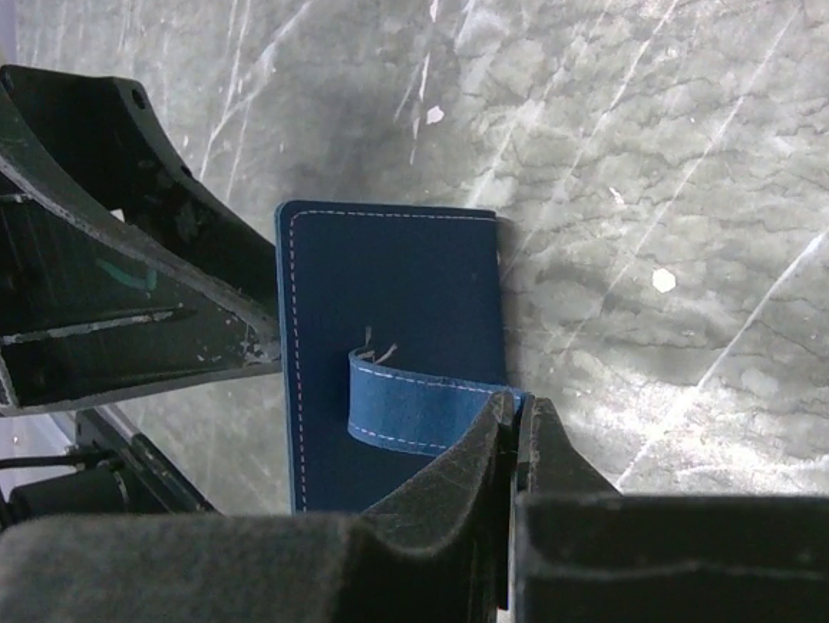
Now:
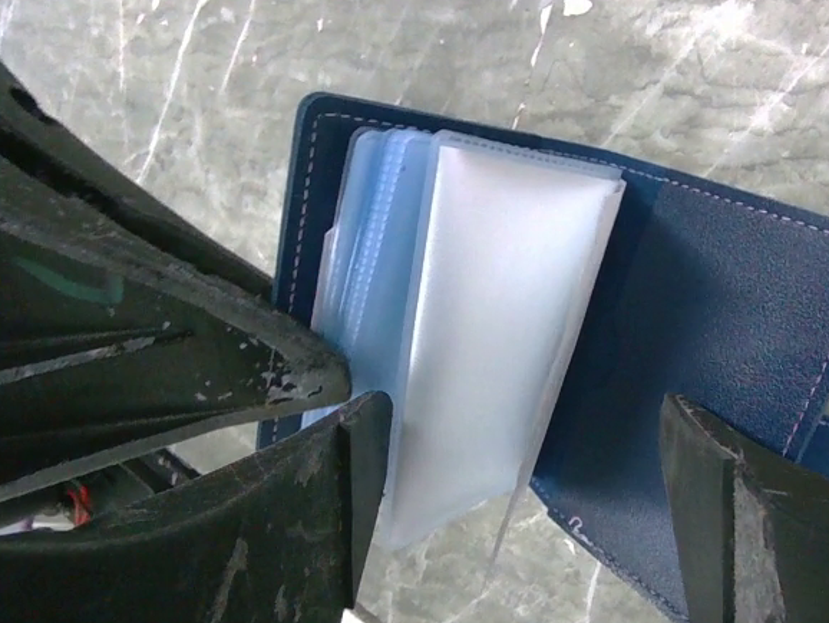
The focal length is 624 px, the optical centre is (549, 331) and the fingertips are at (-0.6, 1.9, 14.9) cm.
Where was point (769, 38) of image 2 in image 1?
[557, 126]
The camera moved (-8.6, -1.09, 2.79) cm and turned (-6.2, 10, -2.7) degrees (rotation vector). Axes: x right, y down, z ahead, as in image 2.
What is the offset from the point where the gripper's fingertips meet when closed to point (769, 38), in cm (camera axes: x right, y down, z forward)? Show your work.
In image 1: (557, 126)
Lens distortion: small
With the camera's turn undone = (557, 126) rotated by (6.2, -10, 2.7) degrees = (457, 43)
Shift in x = 457 - 769 = -312 px
Pixels from centre = 457 - 549 = -92 px
Depth = (focal length × move right - pixels from centre × move ahead) / shift = (624 × (-8.6) - (-92) × 2.79) / (-312) = (-5366.4 - (-256.68)) / (-312) = -5109.72 / (-312) = 16.4 cm
Right of the camera = (x - centre x) × depth / focal length = (769 - 549) × 16.4 / 624 = 5.8 cm
Down from the camera = (y - centre y) × depth / focal length = (38 - 331) × 16.4 / 624 = -7.7 cm
From the fingertips = (right, down, depth) - fingertips = (5.8, -7.7, 16.4) - (-0.6, 1.9, 14.9) = (6.4, -9.6, 1.5) cm
Would closing now pinch that exact spot? no
